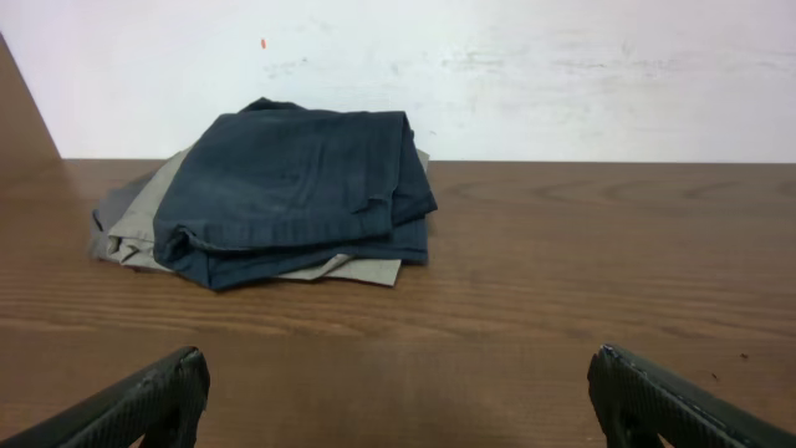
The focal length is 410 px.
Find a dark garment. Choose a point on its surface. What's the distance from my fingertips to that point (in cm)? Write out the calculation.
Where the fingertips would meet: at (397, 367), depth ≈ 9.5 cm
Dark garment: at (300, 188), depth ≈ 39.0 cm
Ahead = object depth - fingertip depth = 39.0 - 9.5 = 29.5 cm
Right of the fingertips ≈ -9.6 cm
Down from the fingertips ≈ -6.8 cm
Straight-line distance = sqrt(ahead^2 + right^2 + down^2) = sqrt(29.5^2 + (-9.6)^2 + (-6.8)^2) = 31.8 cm
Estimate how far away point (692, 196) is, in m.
0.514
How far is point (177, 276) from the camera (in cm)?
37.9
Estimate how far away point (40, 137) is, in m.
0.592
